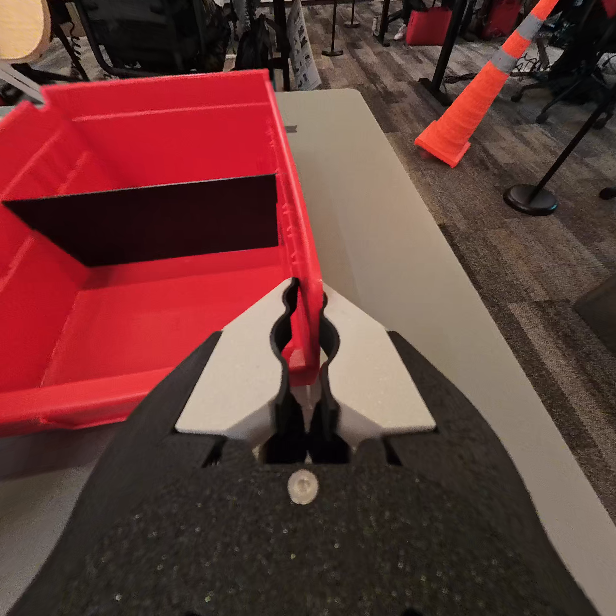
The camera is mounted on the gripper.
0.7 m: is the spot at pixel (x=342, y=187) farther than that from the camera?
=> no
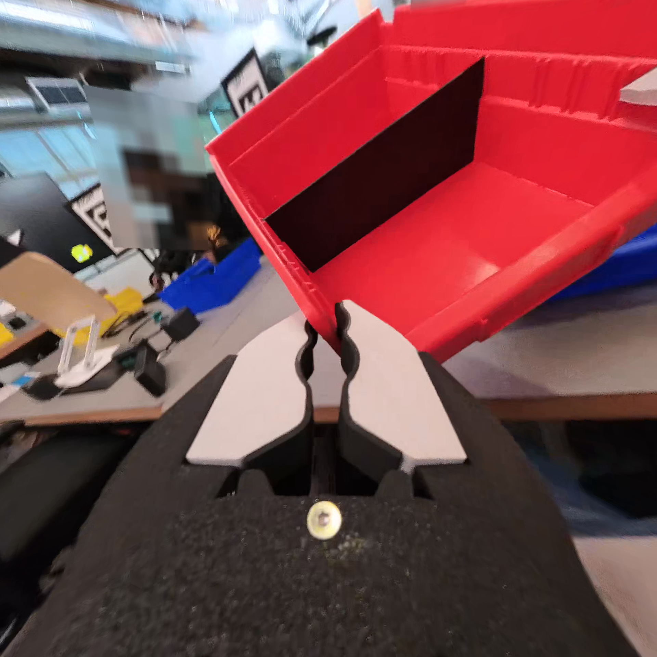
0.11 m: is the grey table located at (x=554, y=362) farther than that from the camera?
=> yes
